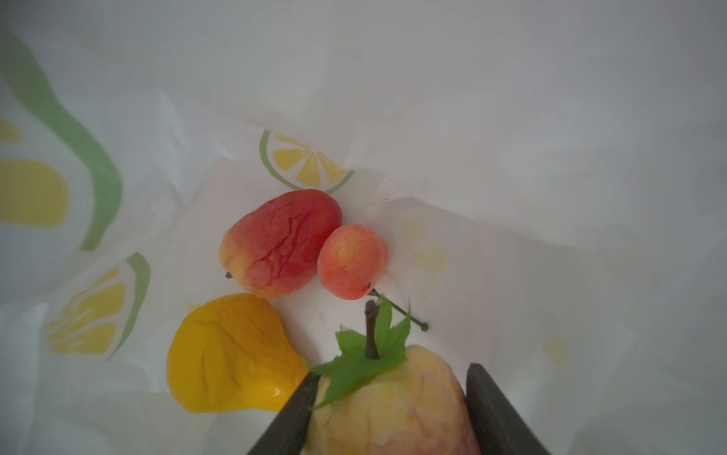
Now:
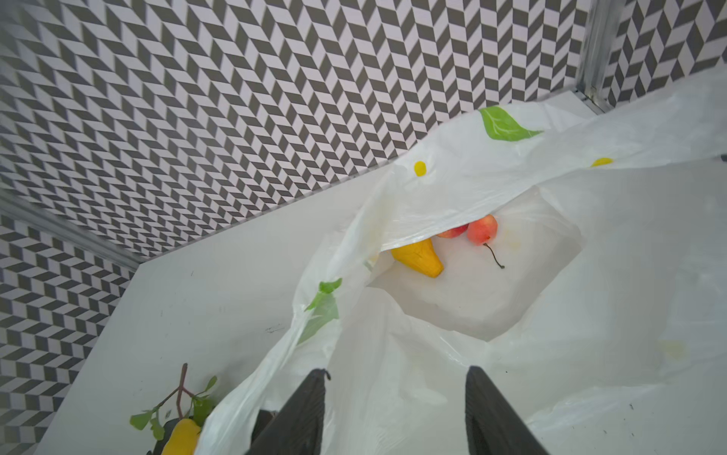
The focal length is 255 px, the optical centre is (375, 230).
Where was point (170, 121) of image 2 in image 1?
out of view
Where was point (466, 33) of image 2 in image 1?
out of view
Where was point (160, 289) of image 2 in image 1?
out of view
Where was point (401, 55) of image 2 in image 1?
out of view
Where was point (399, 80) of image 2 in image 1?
out of view
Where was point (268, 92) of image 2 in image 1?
out of view
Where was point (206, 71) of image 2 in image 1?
out of view
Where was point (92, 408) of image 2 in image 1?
out of view
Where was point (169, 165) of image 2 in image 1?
out of view
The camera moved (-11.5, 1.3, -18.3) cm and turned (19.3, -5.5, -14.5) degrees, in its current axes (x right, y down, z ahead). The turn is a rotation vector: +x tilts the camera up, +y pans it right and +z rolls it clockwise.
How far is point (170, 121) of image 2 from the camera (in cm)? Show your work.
In image 1: out of view, so can't triangulate
Estimated depth ~ 44.3 cm
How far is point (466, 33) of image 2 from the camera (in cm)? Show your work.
In image 1: out of view, so can't triangulate
Estimated depth ~ 40.9 cm
